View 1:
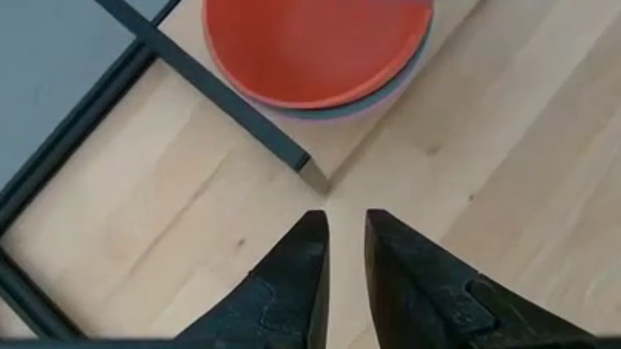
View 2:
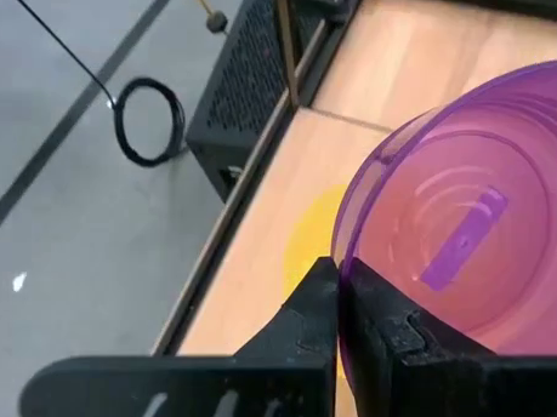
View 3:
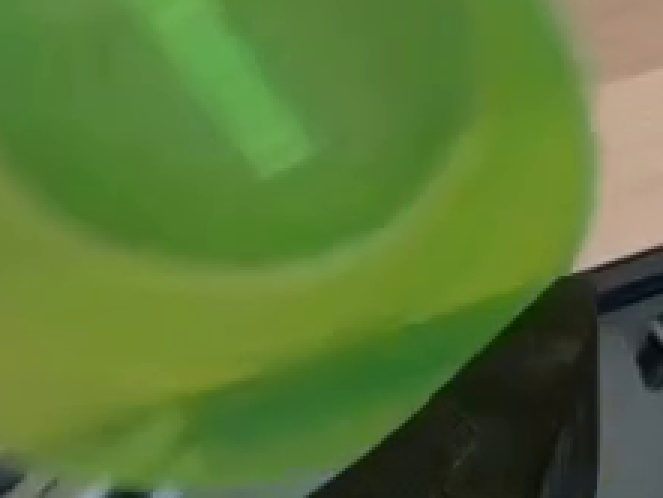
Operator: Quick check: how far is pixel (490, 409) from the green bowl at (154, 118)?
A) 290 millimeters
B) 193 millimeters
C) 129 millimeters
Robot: C) 129 millimeters
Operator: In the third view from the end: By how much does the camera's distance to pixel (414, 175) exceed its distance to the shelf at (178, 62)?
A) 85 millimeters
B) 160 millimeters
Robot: B) 160 millimeters
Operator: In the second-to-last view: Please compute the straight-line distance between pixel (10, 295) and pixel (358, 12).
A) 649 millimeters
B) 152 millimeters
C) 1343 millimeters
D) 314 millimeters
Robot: C) 1343 millimeters
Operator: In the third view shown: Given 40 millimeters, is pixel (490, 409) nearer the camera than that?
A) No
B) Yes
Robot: A) No
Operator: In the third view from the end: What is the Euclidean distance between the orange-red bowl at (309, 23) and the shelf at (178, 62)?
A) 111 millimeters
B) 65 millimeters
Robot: A) 111 millimeters
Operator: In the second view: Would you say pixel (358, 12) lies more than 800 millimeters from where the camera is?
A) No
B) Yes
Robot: A) No
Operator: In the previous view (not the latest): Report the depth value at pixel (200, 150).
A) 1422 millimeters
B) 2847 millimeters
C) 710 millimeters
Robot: C) 710 millimeters
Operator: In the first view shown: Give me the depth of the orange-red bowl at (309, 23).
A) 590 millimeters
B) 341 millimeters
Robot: B) 341 millimeters
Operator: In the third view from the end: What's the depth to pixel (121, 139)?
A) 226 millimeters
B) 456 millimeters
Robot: B) 456 millimeters
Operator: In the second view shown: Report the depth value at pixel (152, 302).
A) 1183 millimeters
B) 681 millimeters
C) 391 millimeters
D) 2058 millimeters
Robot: A) 1183 millimeters
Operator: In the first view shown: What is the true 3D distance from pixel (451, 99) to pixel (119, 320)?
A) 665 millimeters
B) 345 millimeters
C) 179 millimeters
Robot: B) 345 millimeters
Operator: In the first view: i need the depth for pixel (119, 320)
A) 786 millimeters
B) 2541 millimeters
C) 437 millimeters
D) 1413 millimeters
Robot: C) 437 millimeters
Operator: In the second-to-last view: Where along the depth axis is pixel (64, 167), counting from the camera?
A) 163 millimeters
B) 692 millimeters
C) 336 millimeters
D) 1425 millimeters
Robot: D) 1425 millimeters
